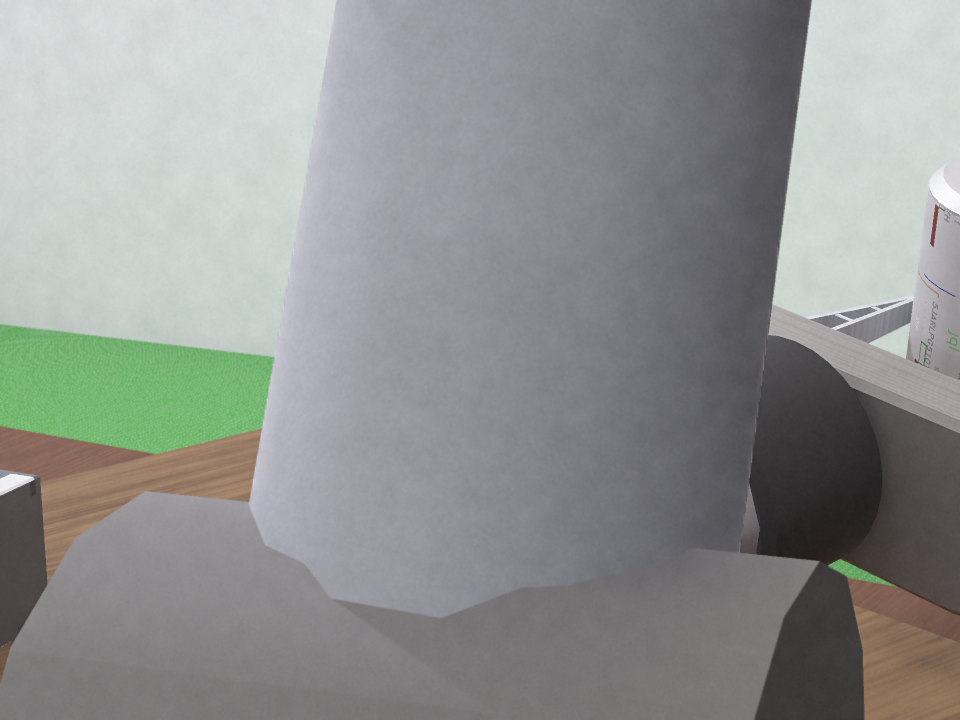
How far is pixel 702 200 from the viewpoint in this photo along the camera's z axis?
11.87 inches

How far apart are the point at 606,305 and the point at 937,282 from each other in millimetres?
503

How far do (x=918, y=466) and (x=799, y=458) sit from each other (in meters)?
0.040

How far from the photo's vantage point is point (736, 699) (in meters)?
0.267

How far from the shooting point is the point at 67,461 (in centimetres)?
108.0

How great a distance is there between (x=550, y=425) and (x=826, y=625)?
4.4 cm

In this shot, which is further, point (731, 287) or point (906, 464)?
point (906, 464)

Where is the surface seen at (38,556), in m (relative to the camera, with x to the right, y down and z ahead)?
(-0.161, 0.072, 0.880)

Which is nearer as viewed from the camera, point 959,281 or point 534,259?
point 534,259

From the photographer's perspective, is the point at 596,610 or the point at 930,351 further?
the point at 930,351

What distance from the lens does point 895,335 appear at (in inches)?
144.53

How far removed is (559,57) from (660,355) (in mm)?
39

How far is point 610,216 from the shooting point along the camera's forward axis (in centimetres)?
29.5

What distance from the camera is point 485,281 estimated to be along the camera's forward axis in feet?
0.960

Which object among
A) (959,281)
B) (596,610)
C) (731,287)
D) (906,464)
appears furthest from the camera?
(959,281)

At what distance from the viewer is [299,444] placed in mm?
301

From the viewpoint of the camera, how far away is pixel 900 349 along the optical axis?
12.050 feet

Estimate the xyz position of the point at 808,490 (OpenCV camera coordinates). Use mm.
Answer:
(92, 36, 673)

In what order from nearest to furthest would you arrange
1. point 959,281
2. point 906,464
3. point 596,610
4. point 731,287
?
point 596,610 < point 731,287 < point 906,464 < point 959,281

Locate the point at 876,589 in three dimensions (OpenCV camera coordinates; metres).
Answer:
(0.149, 0.086, 0.908)

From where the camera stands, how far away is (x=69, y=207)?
4316 mm

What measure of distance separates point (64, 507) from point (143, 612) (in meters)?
0.738

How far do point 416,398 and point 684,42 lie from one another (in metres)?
0.057
